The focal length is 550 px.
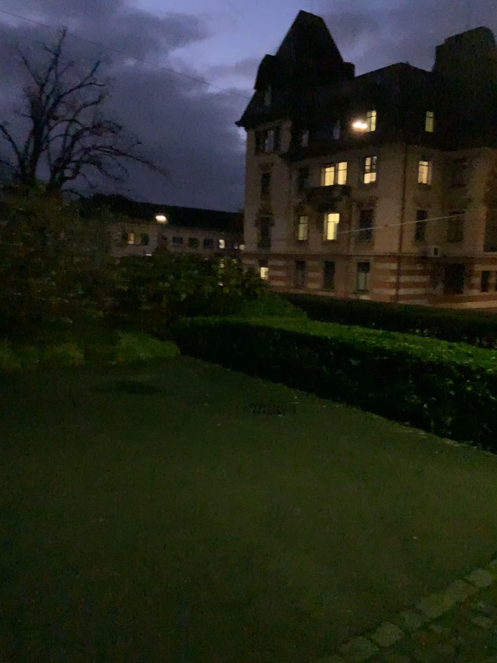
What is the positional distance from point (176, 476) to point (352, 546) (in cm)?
145

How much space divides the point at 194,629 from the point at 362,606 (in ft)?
2.59

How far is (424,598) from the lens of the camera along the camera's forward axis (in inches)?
104

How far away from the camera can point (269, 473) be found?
13.7ft

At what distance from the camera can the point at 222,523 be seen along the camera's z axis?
10.9 feet

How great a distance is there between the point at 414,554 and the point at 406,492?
2.93ft

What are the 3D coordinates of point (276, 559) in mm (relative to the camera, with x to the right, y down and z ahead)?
(157, 1252, 2941)

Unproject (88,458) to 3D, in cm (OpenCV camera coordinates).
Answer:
(-124, 104, 430)

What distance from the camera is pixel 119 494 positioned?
3658mm

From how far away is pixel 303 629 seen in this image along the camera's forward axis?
239 cm

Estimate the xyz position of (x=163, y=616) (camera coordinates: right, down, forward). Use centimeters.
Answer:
(-37, 128, 243)

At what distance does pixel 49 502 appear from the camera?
3.49m

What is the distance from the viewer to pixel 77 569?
9.07ft

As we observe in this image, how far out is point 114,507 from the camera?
3461 mm

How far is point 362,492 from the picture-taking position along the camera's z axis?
3.89 meters
